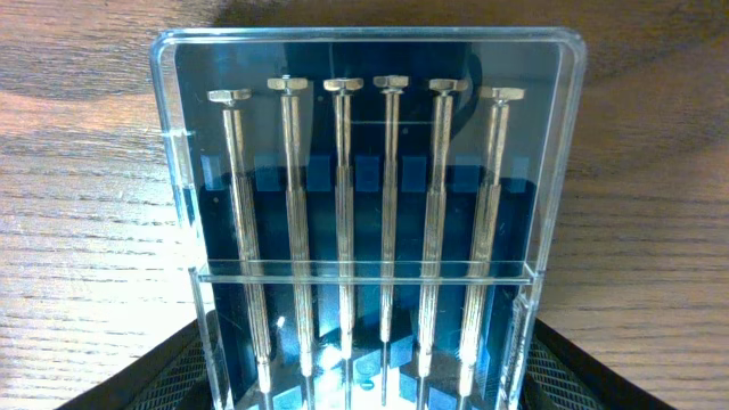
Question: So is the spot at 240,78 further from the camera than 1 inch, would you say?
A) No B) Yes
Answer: B

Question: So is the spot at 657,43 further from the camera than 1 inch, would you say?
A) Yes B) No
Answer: A

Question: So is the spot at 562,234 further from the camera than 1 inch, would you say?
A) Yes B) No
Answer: A

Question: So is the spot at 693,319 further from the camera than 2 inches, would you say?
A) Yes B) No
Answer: A

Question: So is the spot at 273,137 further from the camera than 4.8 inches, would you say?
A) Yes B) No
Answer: B

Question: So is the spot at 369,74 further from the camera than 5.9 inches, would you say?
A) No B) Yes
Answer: A

